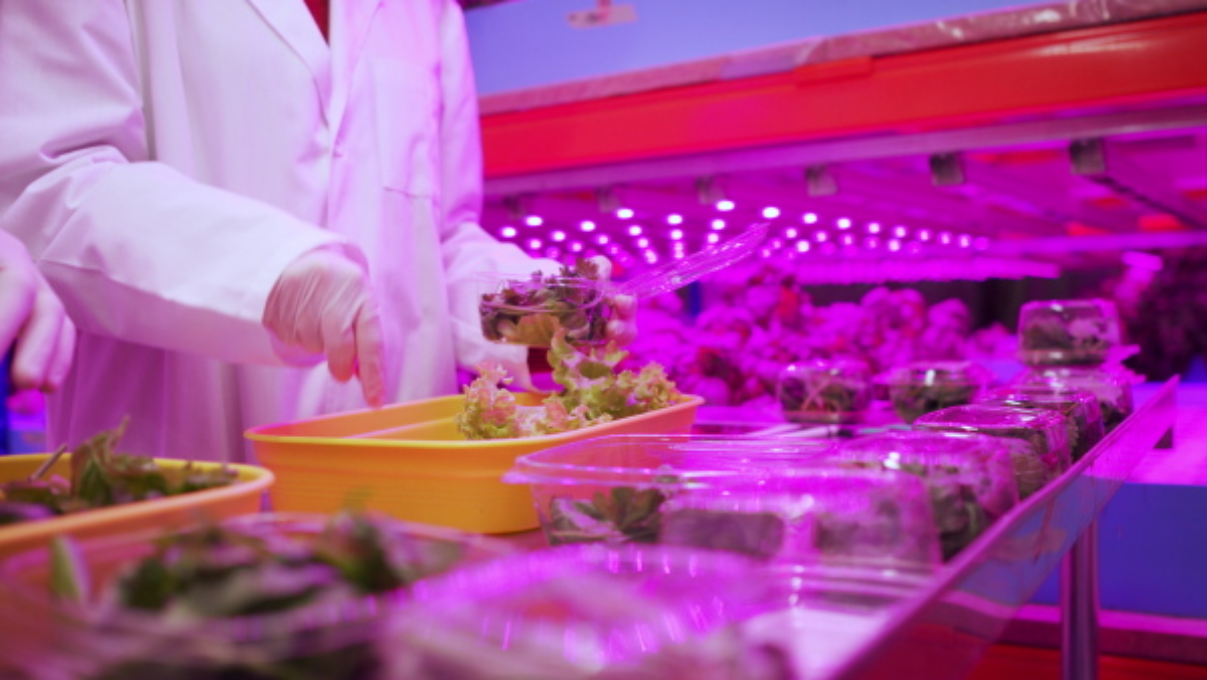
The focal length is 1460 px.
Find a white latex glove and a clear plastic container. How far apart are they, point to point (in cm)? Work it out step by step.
White latex glove: at (328, 318), depth ≈ 126.0 cm
Clear plastic container: at (644, 479), depth ≈ 95.5 cm
Gap across the image ≈ 28.6 cm
Depth gap = 126.0 − 95.5 = 30.5 cm
Total distance = √(gap across the image² + depth gap²) = √(28.6² + 30.5²) = 41.8 cm
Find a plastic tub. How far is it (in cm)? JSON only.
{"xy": [421, 461], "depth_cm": 110.3}
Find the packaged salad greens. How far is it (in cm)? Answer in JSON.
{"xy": [946, 477], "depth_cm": 95.6}
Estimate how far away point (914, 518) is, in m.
0.88
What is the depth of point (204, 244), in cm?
130.6
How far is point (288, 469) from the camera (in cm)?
116.3
